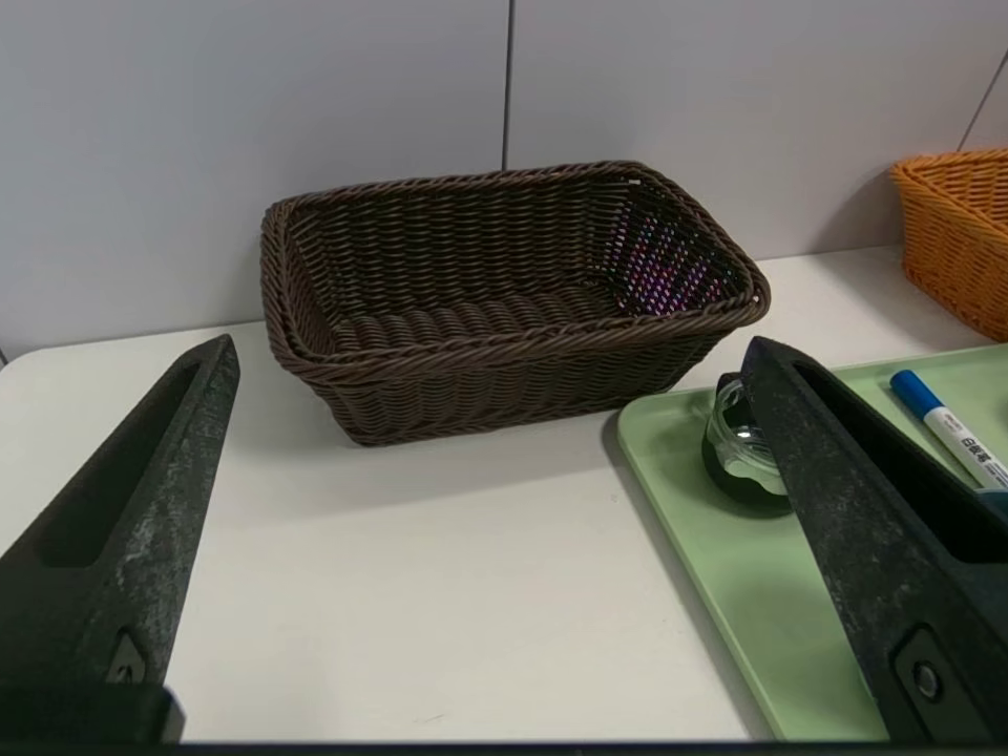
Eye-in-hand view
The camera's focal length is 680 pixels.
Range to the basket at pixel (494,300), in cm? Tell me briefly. Looking through the camera, the basket at pixel (494,300) is about 54.8 cm away.
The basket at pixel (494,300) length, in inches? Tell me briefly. The true length of the basket at pixel (494,300), not its pixel size, is 11.5 in.
